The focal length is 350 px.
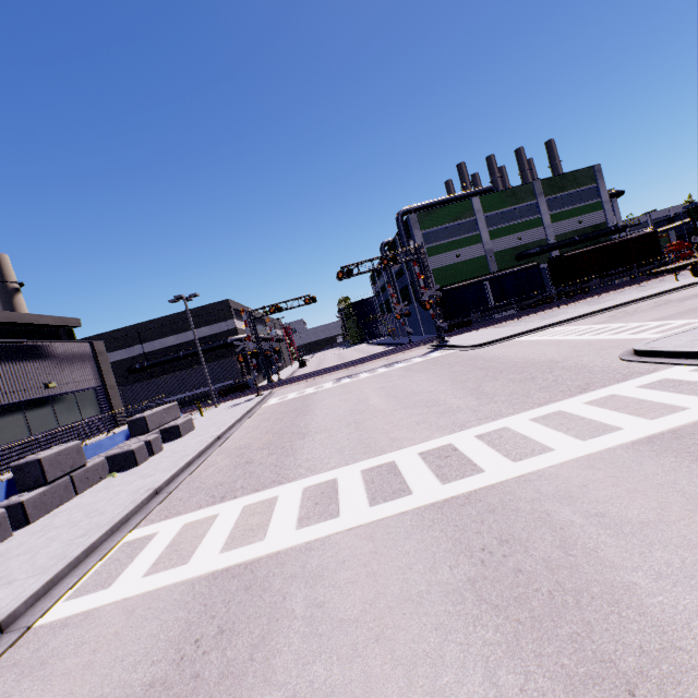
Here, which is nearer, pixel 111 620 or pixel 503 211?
pixel 111 620

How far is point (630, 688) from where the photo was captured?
261 centimetres

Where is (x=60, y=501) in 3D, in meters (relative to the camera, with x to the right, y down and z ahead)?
(-9.65, 5.09, 11.67)

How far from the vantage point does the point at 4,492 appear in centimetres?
1096

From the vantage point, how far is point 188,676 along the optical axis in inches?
151

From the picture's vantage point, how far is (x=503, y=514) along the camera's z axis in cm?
510

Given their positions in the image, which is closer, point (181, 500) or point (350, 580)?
point (350, 580)

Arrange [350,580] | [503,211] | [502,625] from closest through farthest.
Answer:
1. [502,625]
2. [350,580]
3. [503,211]

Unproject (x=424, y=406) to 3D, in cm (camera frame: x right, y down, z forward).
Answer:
(268, 202, 1234)

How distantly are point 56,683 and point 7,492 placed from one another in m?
9.90

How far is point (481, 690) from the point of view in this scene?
288 centimetres

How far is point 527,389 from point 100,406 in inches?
817

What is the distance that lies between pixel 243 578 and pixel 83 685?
2.00m

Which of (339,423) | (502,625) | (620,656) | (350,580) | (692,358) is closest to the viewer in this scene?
(620,656)

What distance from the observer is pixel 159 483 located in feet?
35.7

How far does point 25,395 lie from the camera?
47.9 feet

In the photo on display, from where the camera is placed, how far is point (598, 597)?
3410 mm

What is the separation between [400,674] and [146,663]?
316 cm

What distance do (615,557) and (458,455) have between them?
3758 millimetres

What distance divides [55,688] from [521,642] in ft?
17.7

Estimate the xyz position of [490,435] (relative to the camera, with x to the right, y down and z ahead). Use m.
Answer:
(3.28, 2.01, 8.10)

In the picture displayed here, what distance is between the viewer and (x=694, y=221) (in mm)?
79375

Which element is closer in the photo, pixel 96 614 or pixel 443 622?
pixel 443 622
